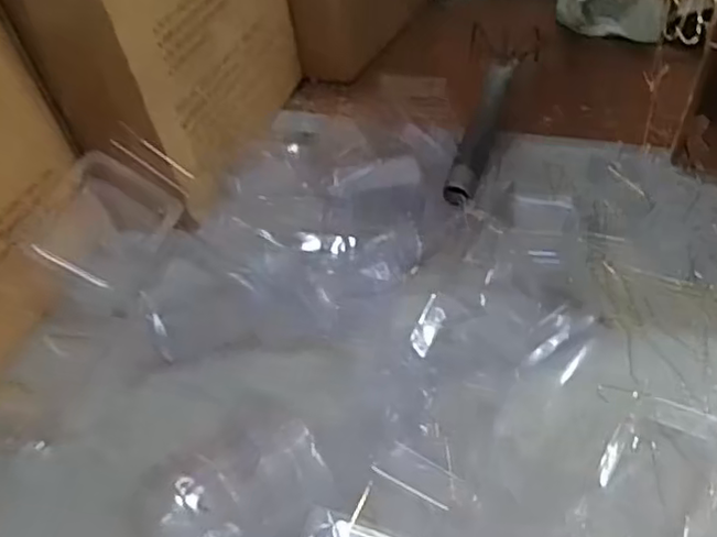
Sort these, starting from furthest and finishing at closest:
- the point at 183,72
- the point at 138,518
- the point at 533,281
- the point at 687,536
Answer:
the point at 183,72 > the point at 533,281 > the point at 138,518 > the point at 687,536

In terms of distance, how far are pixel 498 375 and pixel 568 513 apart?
4.22 inches

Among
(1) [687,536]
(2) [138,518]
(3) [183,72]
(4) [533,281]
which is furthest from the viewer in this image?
(3) [183,72]

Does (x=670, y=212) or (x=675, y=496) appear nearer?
(x=675, y=496)

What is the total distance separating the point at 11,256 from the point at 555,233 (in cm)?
39.7

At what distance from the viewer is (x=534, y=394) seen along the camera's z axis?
1.460 ft

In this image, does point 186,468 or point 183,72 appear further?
point 183,72

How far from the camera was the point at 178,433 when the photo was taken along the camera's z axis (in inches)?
18.74

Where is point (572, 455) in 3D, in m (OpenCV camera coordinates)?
(0.132, 0.115, 0.407)

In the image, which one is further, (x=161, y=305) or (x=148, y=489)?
(x=161, y=305)

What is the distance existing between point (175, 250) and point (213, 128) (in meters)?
0.130

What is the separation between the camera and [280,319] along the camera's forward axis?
0.529 m

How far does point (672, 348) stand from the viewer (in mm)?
457

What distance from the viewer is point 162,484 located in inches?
17.45

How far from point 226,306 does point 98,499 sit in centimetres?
15.6

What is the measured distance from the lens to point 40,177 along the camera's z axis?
577mm

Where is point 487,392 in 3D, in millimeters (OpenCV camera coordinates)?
(86, 82, 447)

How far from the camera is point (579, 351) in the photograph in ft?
1.530

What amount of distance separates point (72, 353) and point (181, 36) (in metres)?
0.256

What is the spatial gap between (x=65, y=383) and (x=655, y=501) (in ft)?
1.296

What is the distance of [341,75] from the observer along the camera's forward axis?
804 millimetres

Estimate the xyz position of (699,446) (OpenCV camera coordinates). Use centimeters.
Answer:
(21.1, 11.1, 39.3)

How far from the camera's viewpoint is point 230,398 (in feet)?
1.608
